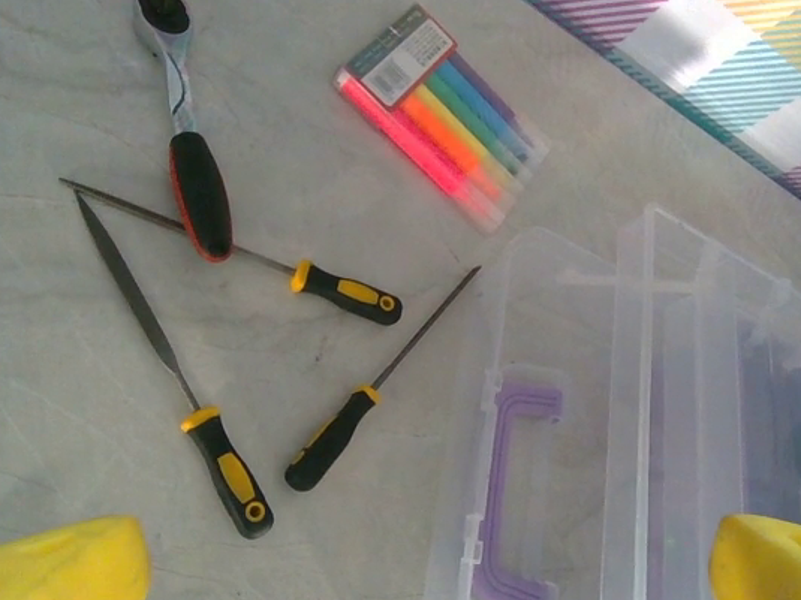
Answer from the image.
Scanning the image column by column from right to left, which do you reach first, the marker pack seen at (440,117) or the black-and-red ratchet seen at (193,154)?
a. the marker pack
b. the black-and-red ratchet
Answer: a. the marker pack
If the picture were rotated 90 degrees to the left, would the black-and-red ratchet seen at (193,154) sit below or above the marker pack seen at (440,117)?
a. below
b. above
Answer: a. below
